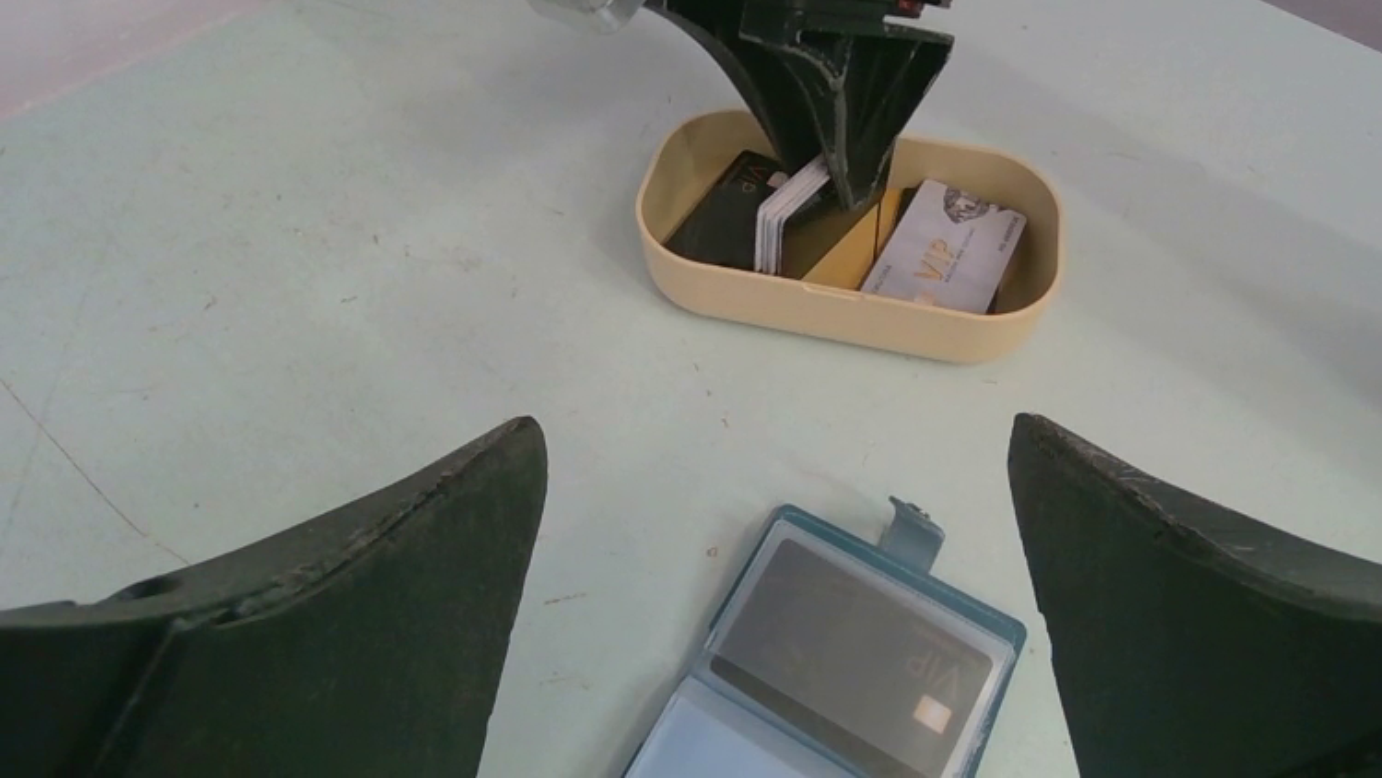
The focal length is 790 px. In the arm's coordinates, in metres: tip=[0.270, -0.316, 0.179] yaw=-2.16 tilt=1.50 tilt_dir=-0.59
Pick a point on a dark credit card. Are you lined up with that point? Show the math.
Dark credit card: at (831, 653)
Spot straight below the gripper: (766, 650)
Offset right in the image: about 0.023 m
Offset up in the image: about -0.002 m
Image right, in the arm's axes = (cos(yaw), sin(yaw)) = (cos(-2.16), sin(-2.16)) = (-0.556, -0.831)
Image up, in the arm's axes = (-sin(yaw), cos(yaw)) = (0.831, -0.556)
Move = offset right * image right + offset up * image up = 0.023 * (-0.556, -0.831) + (-0.002) * (0.831, -0.556) = (-0.014, -0.018) m
Target = tip + move = (0.270, -0.316) + (-0.014, -0.018) = (0.256, -0.334) m
Distance to move = sqrt((-0.014)^2 + (-0.018)^2) = 0.023 m
Lined up (within 0.02 m)? 0.023 >= 0.02, so no
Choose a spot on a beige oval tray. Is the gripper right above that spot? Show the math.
Beige oval tray: at (817, 306)
Spot straight below the gripper: (766, 650)
Offset right in the image: about 0.020 m
Offset up in the image: about 0.134 m
Image right, in the arm's axes = (cos(yaw), sin(yaw)) = (cos(-2.16), sin(-2.16)) = (-0.556, -0.831)
Image up, in the arm's axes = (-sin(yaw), cos(yaw)) = (0.831, -0.556)
Move = offset right * image right + offset up * image up = 0.020 * (-0.556, -0.831) + 0.134 * (0.831, -0.556) = (0.100, -0.091) m
Target = tip + move = (0.270, -0.316) + (0.100, -0.091) = (0.370, -0.407) m
Distance to move = sqrt(0.100^2 + (-0.091)^2) = 0.135 m
Lined up (within 0.02 m)? 0.135 >= 0.02, so no
